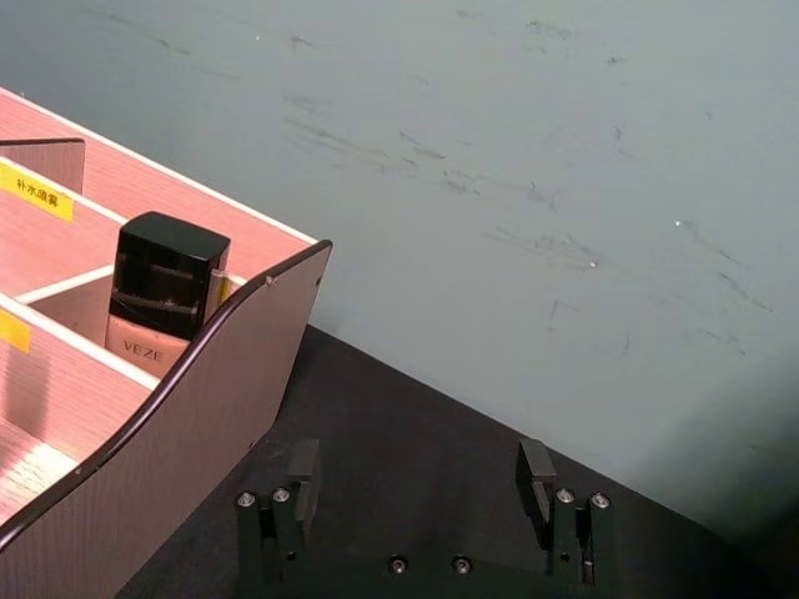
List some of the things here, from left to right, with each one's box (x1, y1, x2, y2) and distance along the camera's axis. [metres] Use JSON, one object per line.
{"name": "pink wooden organizer box", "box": [0, 89, 332, 599], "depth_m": 0.155}
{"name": "cosmetic bottle with black cap", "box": [105, 212, 231, 377], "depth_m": 0.194}

